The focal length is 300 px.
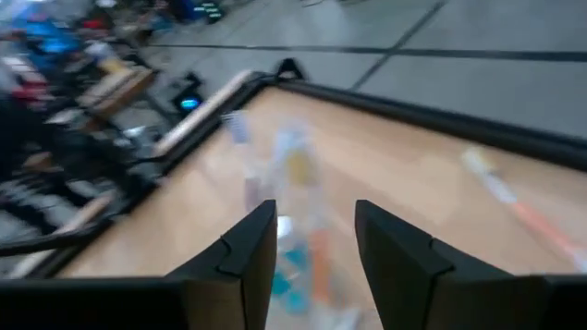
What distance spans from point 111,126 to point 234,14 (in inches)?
184.02

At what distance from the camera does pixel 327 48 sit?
2731mm

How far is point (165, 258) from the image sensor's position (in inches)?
17.53

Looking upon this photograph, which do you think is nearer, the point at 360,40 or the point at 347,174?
the point at 347,174

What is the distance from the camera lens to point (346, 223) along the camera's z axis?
32.8 cm

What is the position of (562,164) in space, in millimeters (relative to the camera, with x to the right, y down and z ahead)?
(231, -1, 256)

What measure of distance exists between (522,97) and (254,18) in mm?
4306

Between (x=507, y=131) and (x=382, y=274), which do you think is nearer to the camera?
(x=382, y=274)

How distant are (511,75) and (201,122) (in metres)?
1.543

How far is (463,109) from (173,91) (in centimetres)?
211.5

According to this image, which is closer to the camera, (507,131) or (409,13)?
(507,131)

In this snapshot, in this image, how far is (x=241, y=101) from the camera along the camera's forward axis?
66.4 centimetres

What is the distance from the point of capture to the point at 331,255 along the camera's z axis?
12.21 inches

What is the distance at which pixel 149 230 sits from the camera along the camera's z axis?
519mm

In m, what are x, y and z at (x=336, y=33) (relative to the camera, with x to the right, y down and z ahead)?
(0.406, -1.256, 2.850)

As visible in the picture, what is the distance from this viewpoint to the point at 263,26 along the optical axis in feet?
13.823

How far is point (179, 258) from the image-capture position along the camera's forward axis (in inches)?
16.87

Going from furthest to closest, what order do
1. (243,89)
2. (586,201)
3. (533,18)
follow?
(533,18) → (243,89) → (586,201)

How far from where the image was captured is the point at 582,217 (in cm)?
22.4

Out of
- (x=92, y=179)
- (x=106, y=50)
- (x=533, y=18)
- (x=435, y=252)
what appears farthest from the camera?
(x=106, y=50)

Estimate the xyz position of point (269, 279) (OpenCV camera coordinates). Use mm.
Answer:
(-7, 33, 86)

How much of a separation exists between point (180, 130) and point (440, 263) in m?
0.771

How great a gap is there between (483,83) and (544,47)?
0.328 metres
